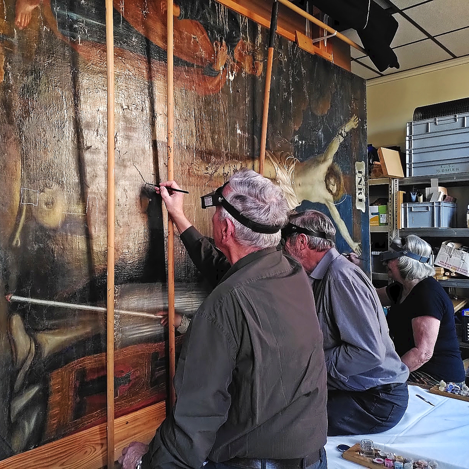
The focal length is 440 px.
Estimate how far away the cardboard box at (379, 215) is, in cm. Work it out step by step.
Edges: (378, 205), (378, 225)
Actual span ≈ 19.5 cm
Span in pixels = 225 - 205 = 20 px
Depth = focal length × actual span / span in pixels = 440 × 19.5 / 20 = 429.0 cm
